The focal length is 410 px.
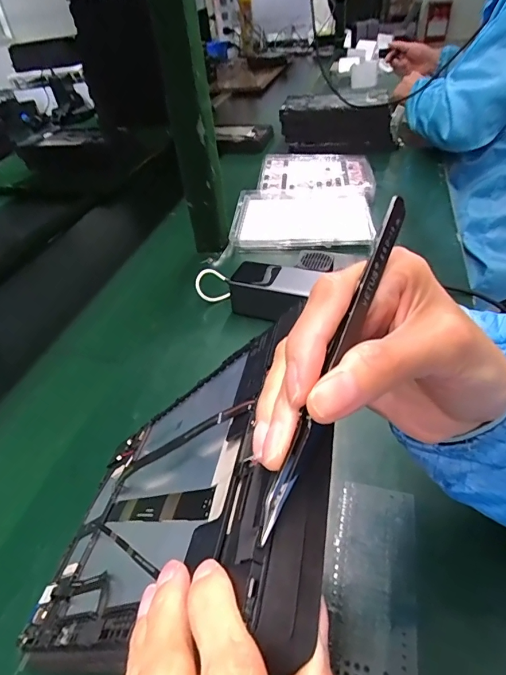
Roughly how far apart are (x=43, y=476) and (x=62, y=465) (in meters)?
0.019

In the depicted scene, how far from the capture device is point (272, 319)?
51.4 centimetres

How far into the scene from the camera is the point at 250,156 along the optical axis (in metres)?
0.987

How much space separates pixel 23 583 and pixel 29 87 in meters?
1.508

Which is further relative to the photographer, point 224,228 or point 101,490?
point 224,228

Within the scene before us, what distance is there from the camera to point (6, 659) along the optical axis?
0.897ft

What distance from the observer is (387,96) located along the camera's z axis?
0.917 meters

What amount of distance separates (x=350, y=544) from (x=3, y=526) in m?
0.290

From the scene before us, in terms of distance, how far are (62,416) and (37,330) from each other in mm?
702

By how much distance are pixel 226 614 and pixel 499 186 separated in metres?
0.946

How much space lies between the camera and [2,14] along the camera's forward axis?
2098mm

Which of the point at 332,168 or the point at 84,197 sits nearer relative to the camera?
the point at 332,168

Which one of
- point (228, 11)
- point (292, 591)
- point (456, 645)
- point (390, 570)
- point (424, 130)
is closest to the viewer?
point (292, 591)

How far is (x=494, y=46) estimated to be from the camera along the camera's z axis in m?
0.697

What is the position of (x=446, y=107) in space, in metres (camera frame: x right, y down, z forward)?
(0.369, -0.441, 0.792)

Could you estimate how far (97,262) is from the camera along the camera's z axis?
1072 millimetres

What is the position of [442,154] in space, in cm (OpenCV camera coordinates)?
(38.5, -37.2, 84.4)

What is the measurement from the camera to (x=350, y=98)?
0.942 m

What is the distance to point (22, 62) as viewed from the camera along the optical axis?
134.2cm

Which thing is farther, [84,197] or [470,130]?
[84,197]

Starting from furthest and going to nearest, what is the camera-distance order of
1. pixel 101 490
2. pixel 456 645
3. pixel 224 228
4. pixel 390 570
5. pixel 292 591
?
pixel 224 228
pixel 101 490
pixel 390 570
pixel 456 645
pixel 292 591

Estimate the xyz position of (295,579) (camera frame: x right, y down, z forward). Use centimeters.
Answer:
(1.3, 7.3, 12.6)

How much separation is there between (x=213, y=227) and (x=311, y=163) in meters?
0.323
